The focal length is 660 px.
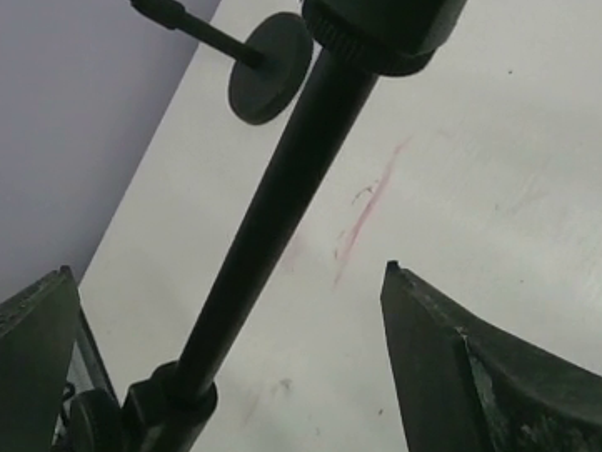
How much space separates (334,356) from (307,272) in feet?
0.24

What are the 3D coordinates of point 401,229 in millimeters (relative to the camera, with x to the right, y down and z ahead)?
(65, 2, 436)

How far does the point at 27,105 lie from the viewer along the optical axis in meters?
0.74

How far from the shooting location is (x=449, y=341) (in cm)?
10.3

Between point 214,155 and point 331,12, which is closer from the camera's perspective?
point 331,12

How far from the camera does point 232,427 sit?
0.51 m

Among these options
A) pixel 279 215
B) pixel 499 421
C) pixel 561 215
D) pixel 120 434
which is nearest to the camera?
pixel 499 421

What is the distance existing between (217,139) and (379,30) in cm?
55.4

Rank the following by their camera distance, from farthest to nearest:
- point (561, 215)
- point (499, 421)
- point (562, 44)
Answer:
point (562, 44) → point (561, 215) → point (499, 421)

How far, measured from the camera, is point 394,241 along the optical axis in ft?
1.44

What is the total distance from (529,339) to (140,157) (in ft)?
1.97

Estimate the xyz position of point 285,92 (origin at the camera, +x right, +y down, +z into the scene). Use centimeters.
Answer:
(-1.3, -11.7, 57.2)

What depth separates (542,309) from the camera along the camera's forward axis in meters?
0.35

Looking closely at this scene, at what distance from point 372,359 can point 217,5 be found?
0.54m

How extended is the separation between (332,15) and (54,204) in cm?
75.5

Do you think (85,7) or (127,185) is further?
(127,185)

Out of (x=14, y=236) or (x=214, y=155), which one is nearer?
(x=214, y=155)

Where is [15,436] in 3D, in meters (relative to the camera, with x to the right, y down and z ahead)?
(-0.048, 0.036, 0.109)

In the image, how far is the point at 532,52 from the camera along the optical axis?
397 millimetres

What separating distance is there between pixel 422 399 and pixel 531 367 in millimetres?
34

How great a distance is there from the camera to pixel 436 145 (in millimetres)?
434

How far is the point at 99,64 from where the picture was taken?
0.76 m

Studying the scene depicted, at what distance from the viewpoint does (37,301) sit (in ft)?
0.40
